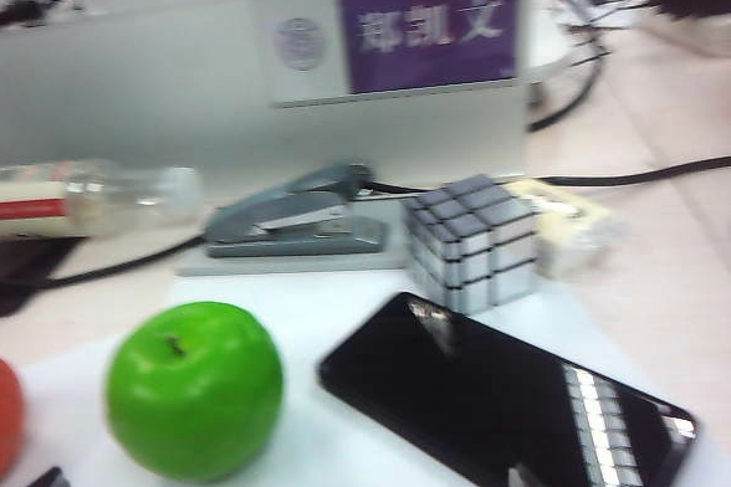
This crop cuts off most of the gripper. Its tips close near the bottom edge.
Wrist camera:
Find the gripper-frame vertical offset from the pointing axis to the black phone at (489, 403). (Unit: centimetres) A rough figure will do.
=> Down by 12 centimetres.
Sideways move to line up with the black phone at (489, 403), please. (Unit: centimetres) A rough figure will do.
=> Right by 8 centimetres.
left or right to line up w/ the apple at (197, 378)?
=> Left.
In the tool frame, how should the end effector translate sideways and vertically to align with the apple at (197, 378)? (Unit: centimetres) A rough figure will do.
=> Left by 5 centimetres / down by 8 centimetres.
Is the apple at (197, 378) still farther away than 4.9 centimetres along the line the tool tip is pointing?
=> Yep.
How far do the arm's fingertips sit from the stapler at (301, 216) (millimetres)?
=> Roughly 308 millimetres.
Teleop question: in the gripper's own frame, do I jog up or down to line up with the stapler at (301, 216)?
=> Down.
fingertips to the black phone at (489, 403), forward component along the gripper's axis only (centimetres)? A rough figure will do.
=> Roughly 13 centimetres.
